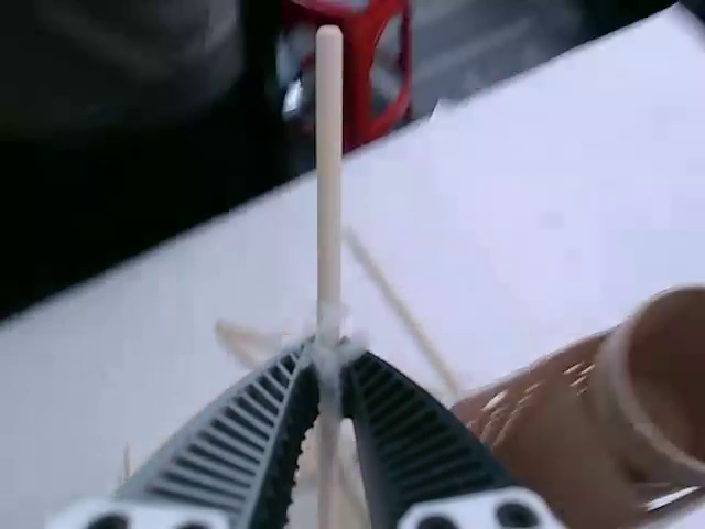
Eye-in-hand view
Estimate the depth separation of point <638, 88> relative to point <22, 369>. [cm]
15.5 centimetres
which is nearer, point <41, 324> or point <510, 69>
point <41, 324>
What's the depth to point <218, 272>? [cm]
46.6 centimetres
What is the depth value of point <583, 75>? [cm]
59.6 centimetres
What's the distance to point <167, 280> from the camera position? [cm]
46.4 centimetres
